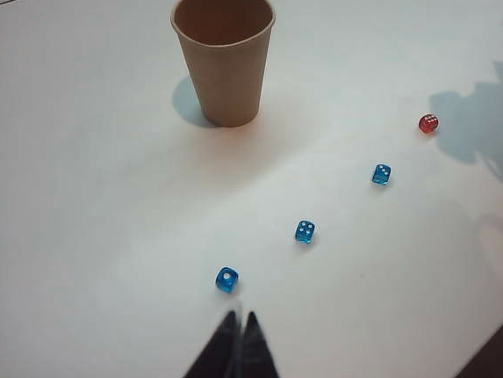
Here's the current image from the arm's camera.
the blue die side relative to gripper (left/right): Left.
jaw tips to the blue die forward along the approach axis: 12.5 cm.
